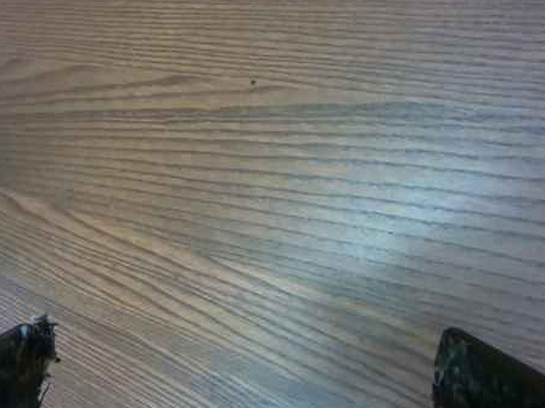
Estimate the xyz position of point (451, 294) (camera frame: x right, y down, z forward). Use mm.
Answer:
(94, 48, 214)

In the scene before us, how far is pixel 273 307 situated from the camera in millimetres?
244

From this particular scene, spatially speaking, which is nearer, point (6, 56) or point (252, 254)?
point (252, 254)

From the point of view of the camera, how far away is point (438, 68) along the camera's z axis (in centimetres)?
22.9

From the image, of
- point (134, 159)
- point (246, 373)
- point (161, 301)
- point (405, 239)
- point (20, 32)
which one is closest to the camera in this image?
point (405, 239)

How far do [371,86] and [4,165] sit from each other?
0.32 metres

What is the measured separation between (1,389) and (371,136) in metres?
0.21

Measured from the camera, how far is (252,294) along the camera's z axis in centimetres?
24.9

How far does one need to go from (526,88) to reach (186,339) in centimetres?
24.7

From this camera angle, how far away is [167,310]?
0.27 m

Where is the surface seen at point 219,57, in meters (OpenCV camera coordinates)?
(-0.038, -0.104, 0.277)

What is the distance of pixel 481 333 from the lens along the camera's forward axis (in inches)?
8.18

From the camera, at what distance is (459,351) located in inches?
3.47

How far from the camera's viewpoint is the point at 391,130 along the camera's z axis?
234 mm

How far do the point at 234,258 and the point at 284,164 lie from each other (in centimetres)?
6.8

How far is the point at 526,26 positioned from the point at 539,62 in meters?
0.02

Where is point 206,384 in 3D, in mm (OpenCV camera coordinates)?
(-43, 117, 253)

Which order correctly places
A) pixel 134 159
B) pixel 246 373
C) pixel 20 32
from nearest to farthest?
pixel 246 373
pixel 134 159
pixel 20 32

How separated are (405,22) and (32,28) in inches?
12.79

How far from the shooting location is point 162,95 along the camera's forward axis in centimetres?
29.0

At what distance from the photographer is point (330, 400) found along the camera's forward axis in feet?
0.75

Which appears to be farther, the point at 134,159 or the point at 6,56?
the point at 6,56

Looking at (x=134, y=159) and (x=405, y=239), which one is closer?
(x=405, y=239)
